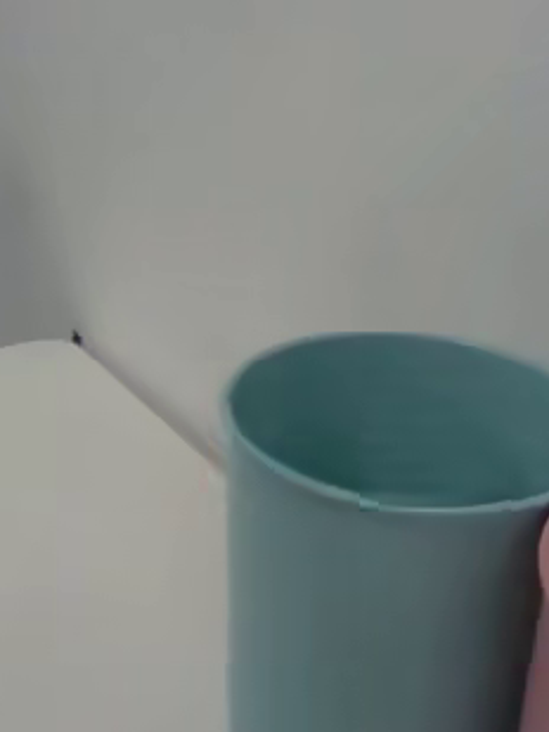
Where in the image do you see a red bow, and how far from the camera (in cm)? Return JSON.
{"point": null, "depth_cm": null}
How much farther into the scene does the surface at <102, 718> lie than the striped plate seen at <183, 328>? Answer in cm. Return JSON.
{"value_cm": null}
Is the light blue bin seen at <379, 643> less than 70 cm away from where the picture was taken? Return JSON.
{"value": true}
